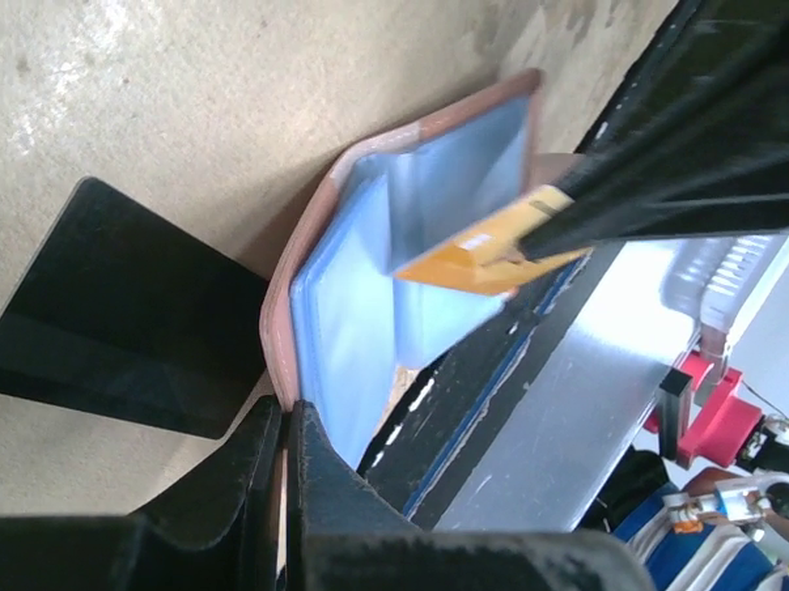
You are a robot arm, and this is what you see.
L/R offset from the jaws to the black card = 4.2 centimeters left.
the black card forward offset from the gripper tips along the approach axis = 1.1 centimeters.
